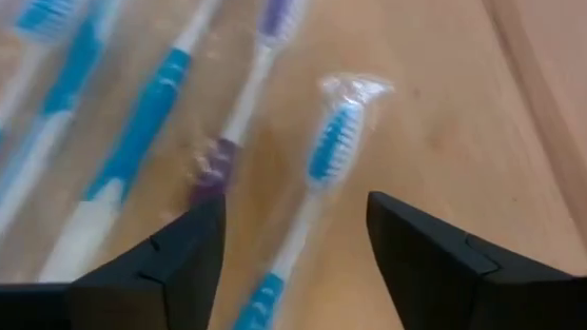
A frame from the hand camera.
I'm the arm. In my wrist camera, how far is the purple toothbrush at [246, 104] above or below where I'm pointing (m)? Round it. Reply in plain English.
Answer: Estimate: 0.03 metres up.
